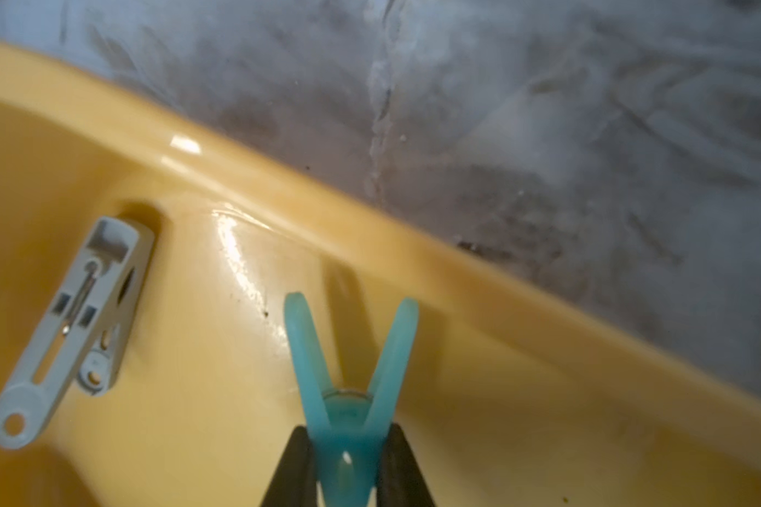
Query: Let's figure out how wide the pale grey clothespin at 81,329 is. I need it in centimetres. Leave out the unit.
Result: 2.6
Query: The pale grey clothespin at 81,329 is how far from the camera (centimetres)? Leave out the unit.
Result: 9.3
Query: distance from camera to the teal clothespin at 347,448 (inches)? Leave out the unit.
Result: 3.2
